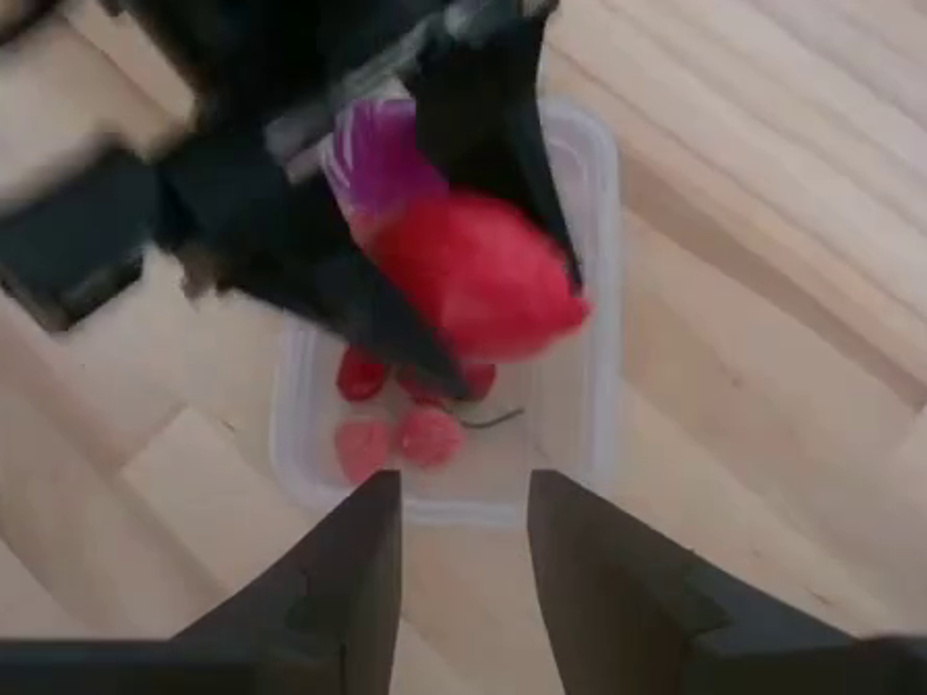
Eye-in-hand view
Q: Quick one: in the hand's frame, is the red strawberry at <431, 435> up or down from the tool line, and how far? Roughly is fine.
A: Go 6 centimeters down.
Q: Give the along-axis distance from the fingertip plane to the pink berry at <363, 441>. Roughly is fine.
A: 16 centimeters along the approach axis.
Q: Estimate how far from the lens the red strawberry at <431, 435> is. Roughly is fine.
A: I'd estimate 27 centimeters.
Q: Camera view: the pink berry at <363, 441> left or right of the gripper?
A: Left!
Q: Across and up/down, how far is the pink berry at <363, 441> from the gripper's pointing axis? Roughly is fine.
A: It's 3 centimeters left and 7 centimeters down.
